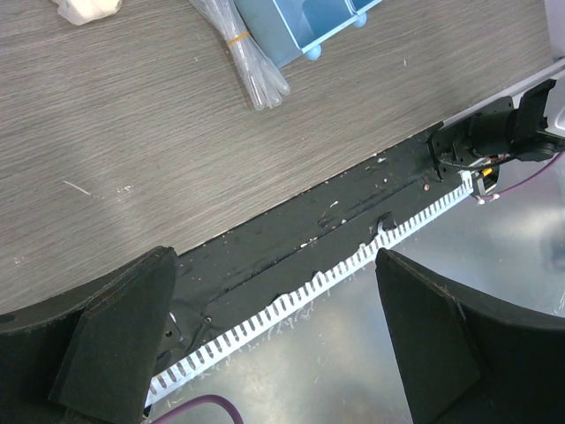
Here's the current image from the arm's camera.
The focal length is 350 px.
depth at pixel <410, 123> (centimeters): 48.1
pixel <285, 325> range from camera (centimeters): 42.0
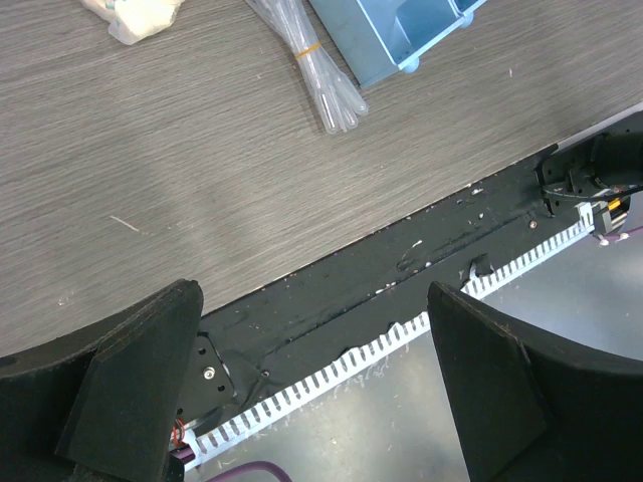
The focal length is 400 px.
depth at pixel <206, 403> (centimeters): 35.8
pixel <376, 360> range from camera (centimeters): 41.7
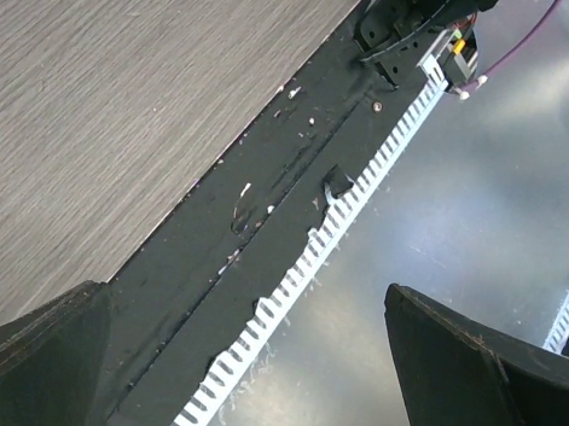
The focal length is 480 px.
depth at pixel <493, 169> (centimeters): 55.0
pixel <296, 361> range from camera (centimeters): 39.3
